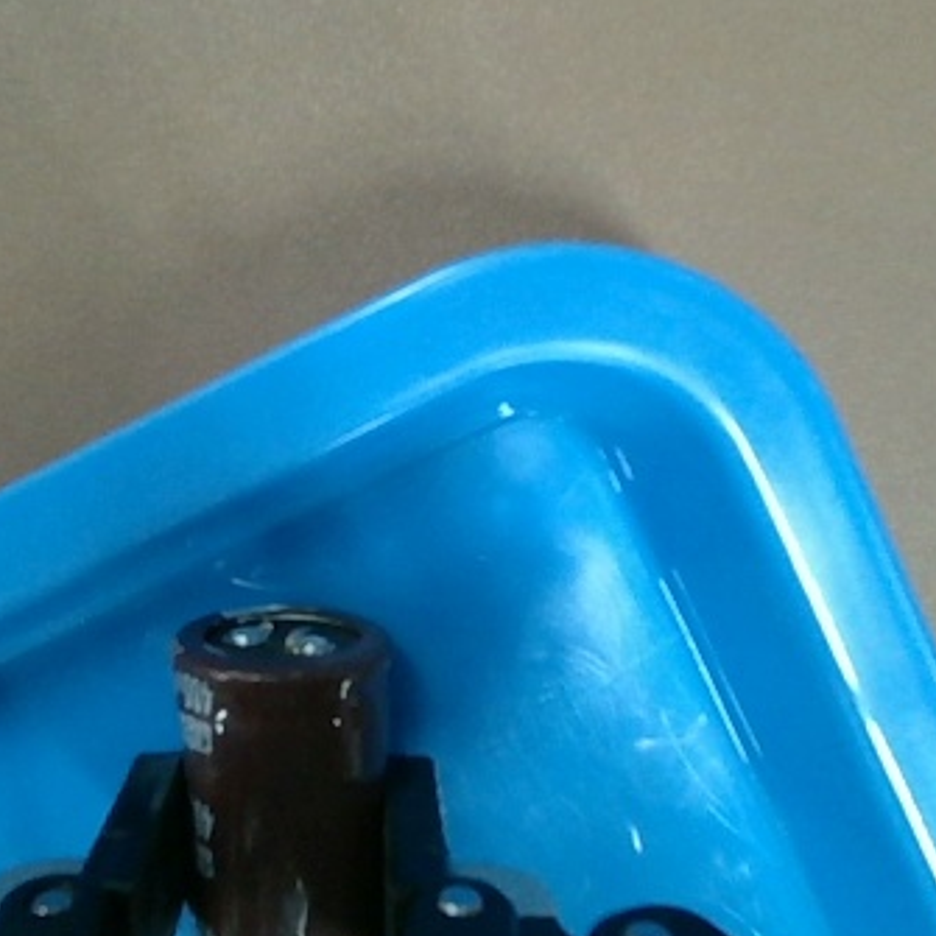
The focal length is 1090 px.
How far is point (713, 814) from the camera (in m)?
0.165
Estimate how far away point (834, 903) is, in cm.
16.0
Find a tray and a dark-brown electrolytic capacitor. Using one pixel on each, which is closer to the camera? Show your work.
Tray: pixel (554, 462), depth ≈ 15.5 cm
Dark-brown electrolytic capacitor: pixel (280, 685), depth ≈ 13.2 cm
Compare the depths: 13.2 < 15.5
Closer to the camera: dark-brown electrolytic capacitor
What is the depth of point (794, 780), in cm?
15.4
